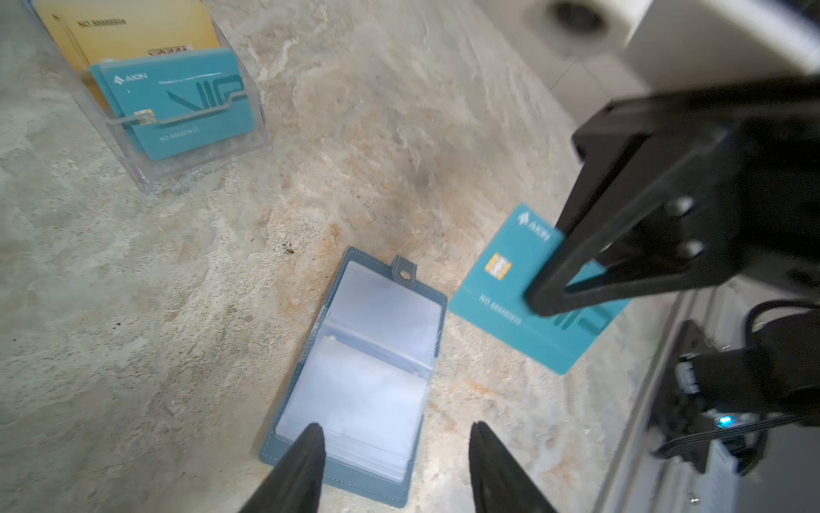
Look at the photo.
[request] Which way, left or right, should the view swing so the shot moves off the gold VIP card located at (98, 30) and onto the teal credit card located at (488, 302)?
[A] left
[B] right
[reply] B
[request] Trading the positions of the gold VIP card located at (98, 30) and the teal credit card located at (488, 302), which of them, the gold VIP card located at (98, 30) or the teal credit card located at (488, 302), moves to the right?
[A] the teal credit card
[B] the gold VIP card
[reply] B
